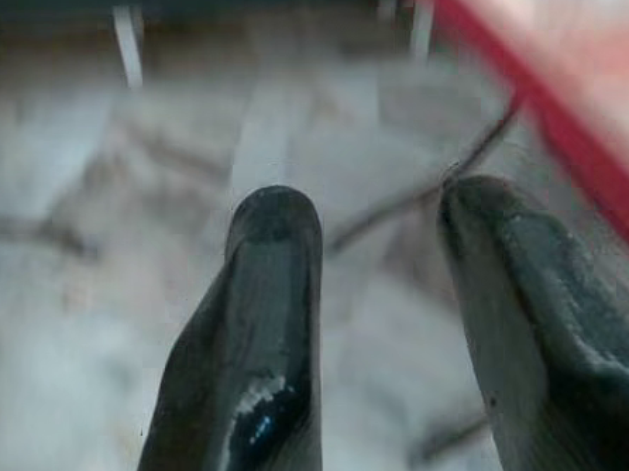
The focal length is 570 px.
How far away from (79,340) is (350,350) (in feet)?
1.449

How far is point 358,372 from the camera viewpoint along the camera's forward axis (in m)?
0.898

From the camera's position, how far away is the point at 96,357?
911 mm

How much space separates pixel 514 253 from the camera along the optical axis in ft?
0.226

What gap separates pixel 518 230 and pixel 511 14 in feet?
0.447

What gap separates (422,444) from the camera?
0.823 m

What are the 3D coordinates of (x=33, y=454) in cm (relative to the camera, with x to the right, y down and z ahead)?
(-40.2, 31.4, 81.8)

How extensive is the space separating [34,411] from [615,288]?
94.9 cm

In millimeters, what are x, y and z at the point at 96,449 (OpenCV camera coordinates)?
(-314, 308, 823)

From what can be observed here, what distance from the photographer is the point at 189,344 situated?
6.6 centimetres

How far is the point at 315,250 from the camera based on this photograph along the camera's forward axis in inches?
3.01

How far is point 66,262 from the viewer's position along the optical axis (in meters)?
1.040

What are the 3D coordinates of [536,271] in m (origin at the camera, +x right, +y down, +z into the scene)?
(0.026, 0.004, 0.065)

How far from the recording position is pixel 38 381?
0.885 metres

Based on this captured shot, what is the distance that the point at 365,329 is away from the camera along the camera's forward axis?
94.9cm

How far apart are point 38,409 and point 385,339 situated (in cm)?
54.5

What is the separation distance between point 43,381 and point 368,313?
529 millimetres
